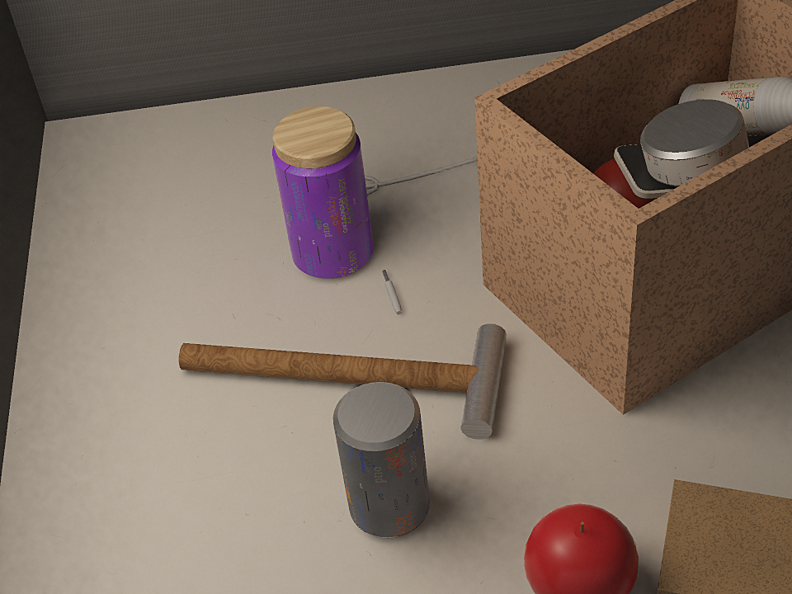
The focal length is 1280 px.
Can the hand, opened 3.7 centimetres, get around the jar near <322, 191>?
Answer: no
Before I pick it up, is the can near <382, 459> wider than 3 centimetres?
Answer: yes
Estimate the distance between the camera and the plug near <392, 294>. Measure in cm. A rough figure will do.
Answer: 121 centimetres
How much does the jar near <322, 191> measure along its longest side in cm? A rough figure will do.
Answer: 16 centimetres
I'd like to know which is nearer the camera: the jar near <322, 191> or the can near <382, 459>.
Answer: the can
